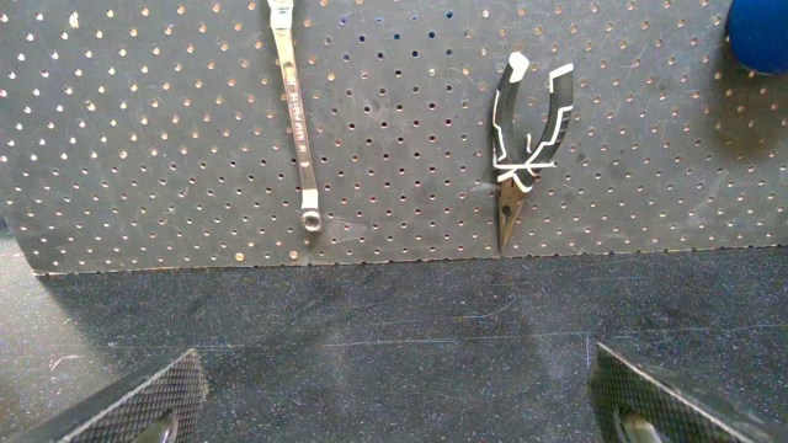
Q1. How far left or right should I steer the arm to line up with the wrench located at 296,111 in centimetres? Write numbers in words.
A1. eight centimetres left

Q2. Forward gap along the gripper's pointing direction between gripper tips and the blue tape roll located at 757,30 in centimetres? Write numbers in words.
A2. twenty-five centimetres

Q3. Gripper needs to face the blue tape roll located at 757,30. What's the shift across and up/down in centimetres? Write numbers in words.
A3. twenty-four centimetres right, seven centimetres up

